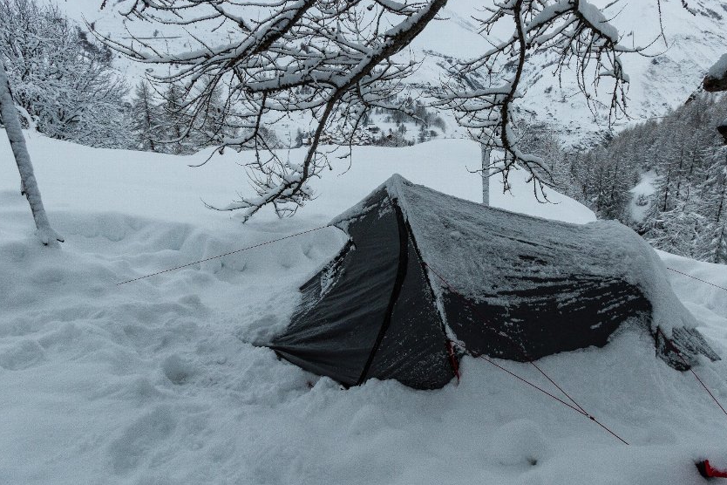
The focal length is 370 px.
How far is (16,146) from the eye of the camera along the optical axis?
3608mm

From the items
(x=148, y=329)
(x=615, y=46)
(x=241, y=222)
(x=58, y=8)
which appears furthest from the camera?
(x=58, y=8)

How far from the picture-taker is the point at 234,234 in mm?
6317

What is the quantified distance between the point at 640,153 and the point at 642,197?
359 inches

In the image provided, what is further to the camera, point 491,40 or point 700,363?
point 491,40

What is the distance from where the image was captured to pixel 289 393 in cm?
334

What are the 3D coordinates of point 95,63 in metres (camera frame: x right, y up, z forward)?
(-11.10, 7.59, 16.97)

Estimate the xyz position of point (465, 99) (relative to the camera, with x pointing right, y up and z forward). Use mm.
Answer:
(1048, 1436, 3596)

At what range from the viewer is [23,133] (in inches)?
147

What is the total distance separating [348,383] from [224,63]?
279cm

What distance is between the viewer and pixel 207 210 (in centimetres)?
710

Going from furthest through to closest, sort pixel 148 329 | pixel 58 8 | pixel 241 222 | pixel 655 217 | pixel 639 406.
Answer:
pixel 655 217, pixel 58 8, pixel 241 222, pixel 148 329, pixel 639 406

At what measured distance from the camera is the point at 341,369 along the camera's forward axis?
11.1ft

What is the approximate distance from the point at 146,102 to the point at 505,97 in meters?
24.1

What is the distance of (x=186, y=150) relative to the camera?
91.6 ft

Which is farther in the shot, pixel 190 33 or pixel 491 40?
pixel 491 40

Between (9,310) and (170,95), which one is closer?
(9,310)

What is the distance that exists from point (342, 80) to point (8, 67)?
4097 mm

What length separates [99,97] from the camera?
16.2 m

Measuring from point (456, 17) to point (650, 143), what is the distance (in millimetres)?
58854

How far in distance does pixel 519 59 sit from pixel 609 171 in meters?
47.6

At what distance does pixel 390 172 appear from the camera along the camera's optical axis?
13128 mm

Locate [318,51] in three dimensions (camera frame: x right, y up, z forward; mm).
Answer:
(-388, 1797, 3508)
